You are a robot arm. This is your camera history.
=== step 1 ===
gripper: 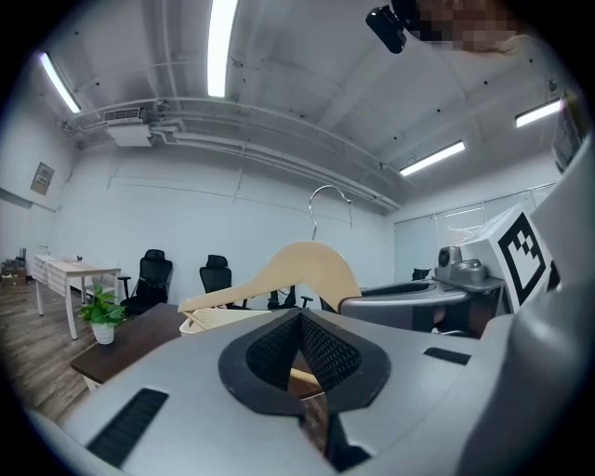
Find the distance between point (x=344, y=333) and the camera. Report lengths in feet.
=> 0.2 feet
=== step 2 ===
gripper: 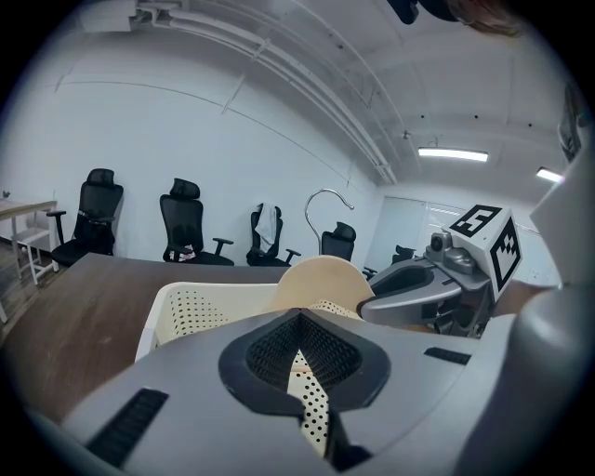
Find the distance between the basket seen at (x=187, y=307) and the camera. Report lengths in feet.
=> 0.6 feet
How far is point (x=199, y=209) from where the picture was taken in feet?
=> 4.5 feet
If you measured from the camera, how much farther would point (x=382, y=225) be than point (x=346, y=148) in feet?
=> 2.6 feet
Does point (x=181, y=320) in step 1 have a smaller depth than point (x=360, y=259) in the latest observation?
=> yes
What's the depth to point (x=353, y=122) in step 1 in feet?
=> 7.0 feet
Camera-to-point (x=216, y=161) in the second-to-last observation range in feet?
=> 7.1 feet
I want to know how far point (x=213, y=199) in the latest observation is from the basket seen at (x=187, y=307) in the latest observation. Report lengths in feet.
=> 5.3 feet
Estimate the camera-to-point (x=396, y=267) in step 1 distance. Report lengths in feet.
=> 10.0 feet
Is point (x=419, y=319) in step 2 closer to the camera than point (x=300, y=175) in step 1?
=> yes
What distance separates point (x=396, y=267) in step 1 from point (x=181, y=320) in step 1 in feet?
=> 13.2 feet
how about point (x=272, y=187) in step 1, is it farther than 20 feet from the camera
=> no
